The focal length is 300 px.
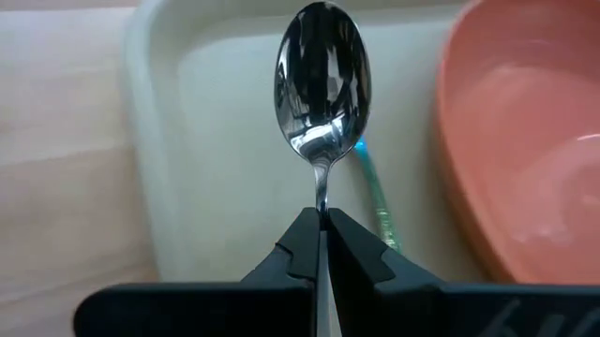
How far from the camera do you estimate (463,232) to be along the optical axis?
15.5cm

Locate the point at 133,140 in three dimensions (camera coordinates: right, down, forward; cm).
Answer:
(-7.8, -1.4, 14.0)

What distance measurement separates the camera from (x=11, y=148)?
0.423 feet

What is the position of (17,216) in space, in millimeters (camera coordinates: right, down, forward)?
(-113, 18, 119)

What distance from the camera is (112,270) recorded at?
0.389 ft

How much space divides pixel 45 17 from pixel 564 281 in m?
0.302

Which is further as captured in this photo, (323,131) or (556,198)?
(556,198)

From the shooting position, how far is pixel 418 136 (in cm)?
17.4

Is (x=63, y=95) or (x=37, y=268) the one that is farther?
(x=63, y=95)

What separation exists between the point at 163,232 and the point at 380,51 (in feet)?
0.538

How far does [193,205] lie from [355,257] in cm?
8.5

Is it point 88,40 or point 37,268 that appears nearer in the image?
point 37,268

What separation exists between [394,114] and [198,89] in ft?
0.359

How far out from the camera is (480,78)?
0.647 feet

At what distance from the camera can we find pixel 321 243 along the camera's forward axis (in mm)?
84

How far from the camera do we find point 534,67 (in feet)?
0.693

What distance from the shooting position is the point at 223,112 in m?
0.154

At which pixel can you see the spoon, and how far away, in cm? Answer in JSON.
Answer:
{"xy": [322, 80], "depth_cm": 10.1}
